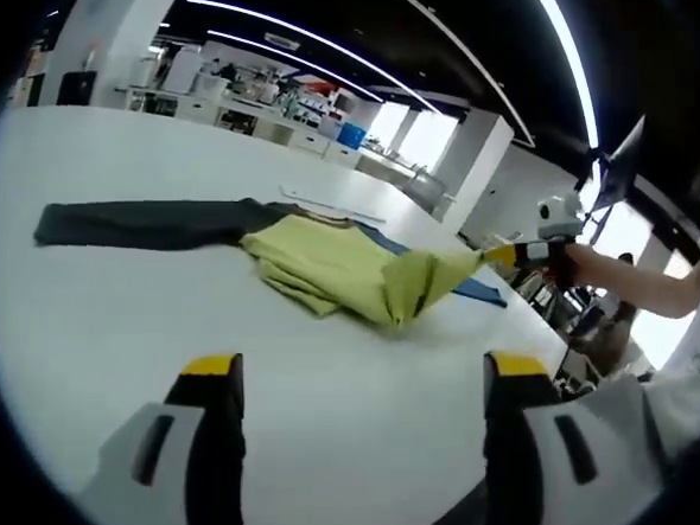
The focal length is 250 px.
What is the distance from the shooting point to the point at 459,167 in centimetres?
404.9

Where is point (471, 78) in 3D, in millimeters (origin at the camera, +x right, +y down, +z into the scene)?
(1945, -2978, 2873)

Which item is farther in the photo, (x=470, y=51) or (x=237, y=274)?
(x=470, y=51)

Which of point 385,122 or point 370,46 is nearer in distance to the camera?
point 370,46

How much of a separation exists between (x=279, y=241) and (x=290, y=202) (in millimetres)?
178

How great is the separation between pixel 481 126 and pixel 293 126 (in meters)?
3.507

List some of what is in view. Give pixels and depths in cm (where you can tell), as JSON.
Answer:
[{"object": "grey sleeve", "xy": [139, 223]}, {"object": "yellow cloth", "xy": [341, 264], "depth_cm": 37.6}]

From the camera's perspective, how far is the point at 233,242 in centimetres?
30.5

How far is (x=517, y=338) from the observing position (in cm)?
43.1

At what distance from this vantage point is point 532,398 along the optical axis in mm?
66

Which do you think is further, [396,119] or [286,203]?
[396,119]

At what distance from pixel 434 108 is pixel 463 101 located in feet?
3.640

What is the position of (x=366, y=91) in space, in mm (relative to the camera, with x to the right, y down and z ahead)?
(380, -4582, 5577)

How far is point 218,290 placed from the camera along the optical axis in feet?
0.757

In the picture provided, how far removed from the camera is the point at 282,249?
0.326 meters

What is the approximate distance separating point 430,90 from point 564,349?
5705 mm

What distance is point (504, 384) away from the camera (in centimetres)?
8.3

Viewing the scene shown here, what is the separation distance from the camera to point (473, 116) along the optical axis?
3731mm
